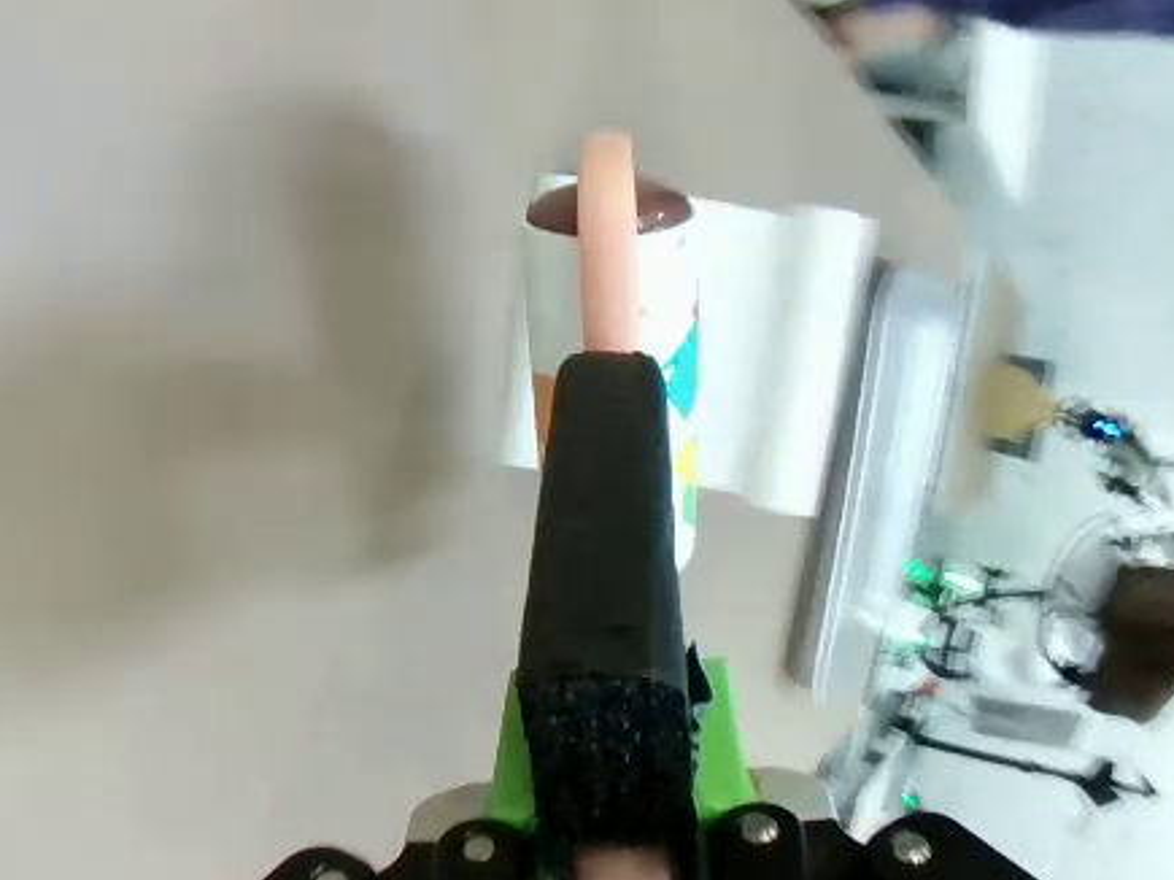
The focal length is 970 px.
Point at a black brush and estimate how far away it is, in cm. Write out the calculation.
Pixel: (600, 678)
Edge pixels: (518, 703), (687, 689)
Span in pixels = sqrt((687 - 518)^2 + (703 - 689)^2) = 170 px
Physical span ≈ 1.9 cm
Distance = focal length * physical span / span in pixels = 970 * 1.9 / 170 = 10.8 cm
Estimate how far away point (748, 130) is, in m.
0.463
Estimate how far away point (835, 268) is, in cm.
32.7
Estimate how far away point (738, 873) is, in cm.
9.9
